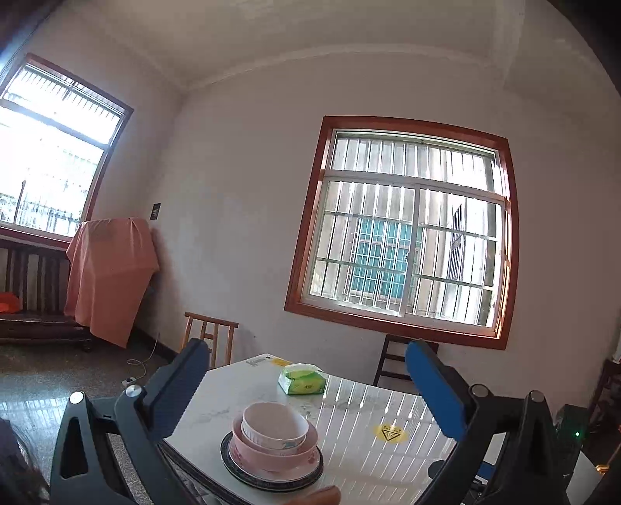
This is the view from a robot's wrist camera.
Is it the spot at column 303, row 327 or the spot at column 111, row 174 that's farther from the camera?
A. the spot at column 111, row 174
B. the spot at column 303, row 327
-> A
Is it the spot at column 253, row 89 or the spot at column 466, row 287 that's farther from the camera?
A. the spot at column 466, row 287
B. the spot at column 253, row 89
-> B
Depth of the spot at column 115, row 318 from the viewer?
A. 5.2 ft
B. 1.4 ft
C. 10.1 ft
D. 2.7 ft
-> A
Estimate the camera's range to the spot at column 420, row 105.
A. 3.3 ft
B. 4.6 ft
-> B
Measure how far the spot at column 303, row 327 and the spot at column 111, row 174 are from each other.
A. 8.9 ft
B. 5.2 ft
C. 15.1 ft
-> A
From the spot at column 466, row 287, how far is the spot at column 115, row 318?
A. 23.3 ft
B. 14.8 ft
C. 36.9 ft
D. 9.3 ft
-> D
